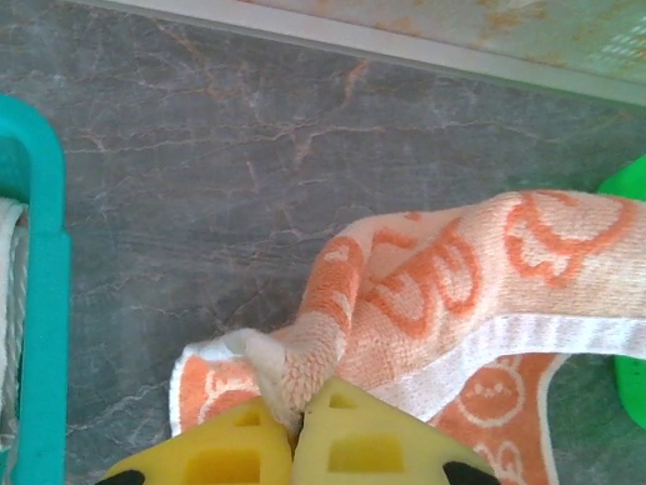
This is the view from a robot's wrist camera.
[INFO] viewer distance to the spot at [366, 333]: 12.6 centimetres
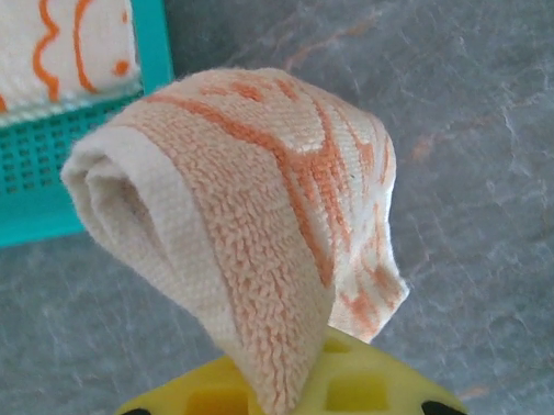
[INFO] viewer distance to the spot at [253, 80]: 8.1 centimetres
